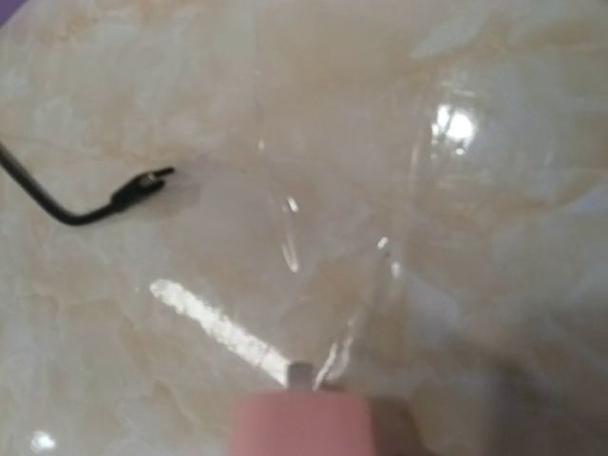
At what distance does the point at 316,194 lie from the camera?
119mm

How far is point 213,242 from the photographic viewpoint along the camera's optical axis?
13.1 cm

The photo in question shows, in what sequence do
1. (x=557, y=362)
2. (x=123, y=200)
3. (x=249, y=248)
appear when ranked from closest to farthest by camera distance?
1. (x=557, y=362)
2. (x=249, y=248)
3. (x=123, y=200)

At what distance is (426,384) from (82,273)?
114 millimetres

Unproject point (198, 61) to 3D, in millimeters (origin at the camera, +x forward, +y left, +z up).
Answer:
(138, 30, 49)

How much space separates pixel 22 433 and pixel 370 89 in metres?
0.18

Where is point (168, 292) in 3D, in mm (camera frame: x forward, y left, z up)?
(137, 38, -19)

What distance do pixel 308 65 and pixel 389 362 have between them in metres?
0.08

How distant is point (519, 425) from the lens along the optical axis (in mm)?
96

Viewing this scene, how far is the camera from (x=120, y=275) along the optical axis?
0.478 feet

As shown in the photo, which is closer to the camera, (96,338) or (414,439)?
(414,439)

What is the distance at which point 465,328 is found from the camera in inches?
4.05

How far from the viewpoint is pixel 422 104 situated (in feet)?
0.36

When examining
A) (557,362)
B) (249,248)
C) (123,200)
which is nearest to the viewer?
(557,362)

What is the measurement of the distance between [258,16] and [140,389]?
0.379 feet

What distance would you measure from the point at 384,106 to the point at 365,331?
0.176 ft

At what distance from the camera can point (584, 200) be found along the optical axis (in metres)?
0.09

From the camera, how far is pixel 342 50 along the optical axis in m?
0.12

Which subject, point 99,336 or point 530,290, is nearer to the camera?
point 530,290

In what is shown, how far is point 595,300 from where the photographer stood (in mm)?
91

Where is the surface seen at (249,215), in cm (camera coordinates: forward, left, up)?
(12.7, 1.3, 0.3)

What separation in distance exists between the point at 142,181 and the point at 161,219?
1.4 centimetres

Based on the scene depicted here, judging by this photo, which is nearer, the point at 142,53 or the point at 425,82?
the point at 425,82
